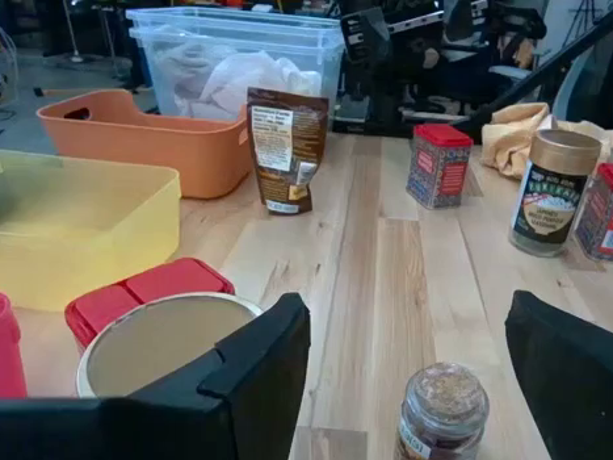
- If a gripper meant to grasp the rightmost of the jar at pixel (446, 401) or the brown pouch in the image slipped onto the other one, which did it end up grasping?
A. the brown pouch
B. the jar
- A.
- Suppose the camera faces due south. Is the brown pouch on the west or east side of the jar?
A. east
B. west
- A.
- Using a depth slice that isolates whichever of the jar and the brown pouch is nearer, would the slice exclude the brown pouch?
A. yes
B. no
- A.
